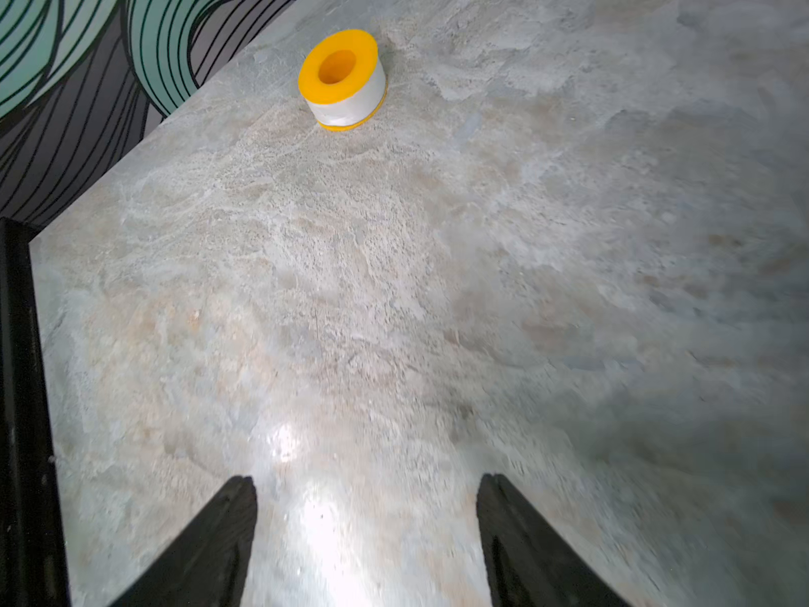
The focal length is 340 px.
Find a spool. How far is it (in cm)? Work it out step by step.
Position in the image: (341, 74)
Endpoints: (322, 41), (369, 118)
Apparent size = √((369 − 322)² + (118 − 41)²) = 90 px
Real size ≈ 6.2 cm
Distance from the camera = focal length × real size / apparent size = 340 × 6.2 / 90 = 23.4 cm
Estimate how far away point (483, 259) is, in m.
0.18
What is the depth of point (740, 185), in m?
0.15
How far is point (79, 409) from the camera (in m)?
0.25
